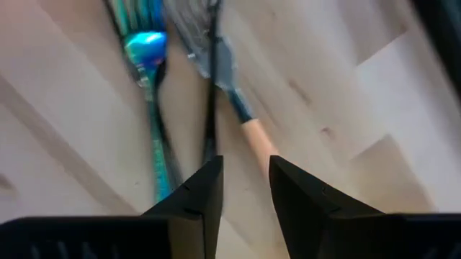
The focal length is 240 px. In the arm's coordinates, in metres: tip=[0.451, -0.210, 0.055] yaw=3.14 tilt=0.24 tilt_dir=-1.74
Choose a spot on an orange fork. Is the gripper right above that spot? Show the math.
Orange fork: pixel (248, 129)
Going straight down, the gripper lands at: (242, 146)
Gap right in the image ≈ 0.003 m
Gap up in the image ≈ 0.012 m
Image right, in the arm's axes = (cos(yaw), sin(yaw)) = (cos(3.14), sin(3.14)) = (-1.000, 0.002)
Image up, in the arm's axes = (-sin(yaw), cos(yaw)) = (-0.002, -1.000)
Move = gap right × image right + gap up × image up = 0.003 × (-1.000, 0.002) + 0.012 × (-0.002, -1.000) = (-0.003, -0.012) m
New position = tip + move = (0.451, -0.210) + (-0.003, -0.012) = (0.448, -0.222) m
Distance to move = √((-0.003)² + (-0.012)²) = 0.012 m
Lined up (within 0.02 m)? 0.012 < 0.02, so yes
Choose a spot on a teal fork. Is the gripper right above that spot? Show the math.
Teal fork: pixel (150, 108)
Going straight down, the gripper lands at: (242, 146)
Gap right in the image ≈ -0.059 m
Gap up in the image ≈ 0.027 m
Image right, in the arm's axes = (cos(yaw), sin(yaw)) = (cos(3.14), sin(3.14)) = (-1.000, 0.002)
Image up, in the arm's axes = (-sin(yaw), cos(yaw)) = (-0.002, -1.000)
Move = gap right × image right + gap up × image up = -0.059 × (-1.000, 0.002) + 0.027 × (-0.002, -1.000) = (0.059, -0.027) m
New position = tip + move = (0.451, -0.210) + (0.059, -0.027) = (0.510, -0.237) m
Distance to move = √(0.059² + (-0.027)²) = 0.065 m
Lined up (within 0.02 m)? 0.065 ≥ 0.02, so no
